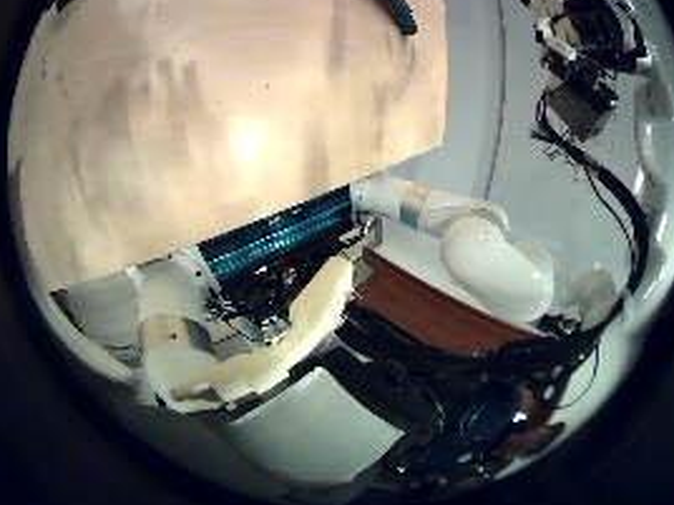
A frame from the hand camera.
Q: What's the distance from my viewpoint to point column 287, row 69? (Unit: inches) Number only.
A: 6.4
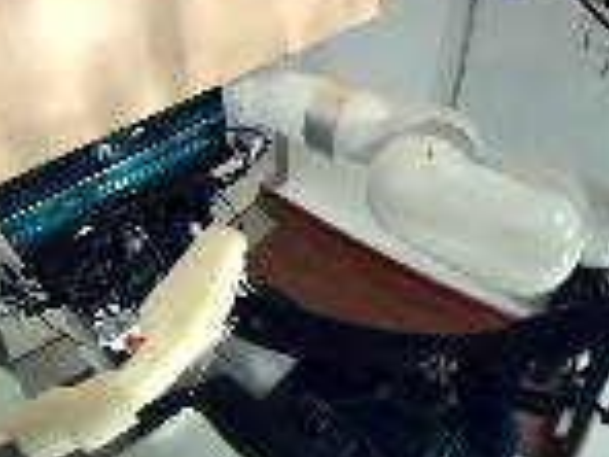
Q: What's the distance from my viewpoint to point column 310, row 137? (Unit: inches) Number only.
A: 15.0
